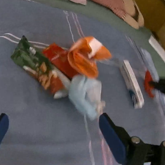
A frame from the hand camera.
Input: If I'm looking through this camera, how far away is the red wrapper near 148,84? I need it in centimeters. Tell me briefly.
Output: About 41.4 centimetres.
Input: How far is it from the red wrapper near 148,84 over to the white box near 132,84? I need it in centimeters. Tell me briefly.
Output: Estimated: 13.9 centimetres.
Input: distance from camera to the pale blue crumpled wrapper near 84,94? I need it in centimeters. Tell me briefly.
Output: It's 20.2 centimetres away.
